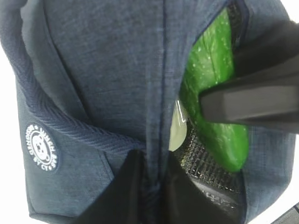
1. depth from camera for the spot at <2, 124>
(Unit: m)
0.231
2. Say the depth of the spot at <198, 213>. (Unit: m)
0.073
3. whats closer to the camera the spot at <15, 212> or the spot at <87, 220>
spot at <87, 220>
4. what is distance of the spot at <92, 221> to the camera
(Unit: m)
0.069
5. Give me the depth of the spot at <210, 213>. (Unit: m)
0.073
6. depth from camera for the spot at <13, 197>
(Unit: m)
0.239
7. dist the spot at <198, 213> to the spot at <2, 124>? (Unit: m)
0.213
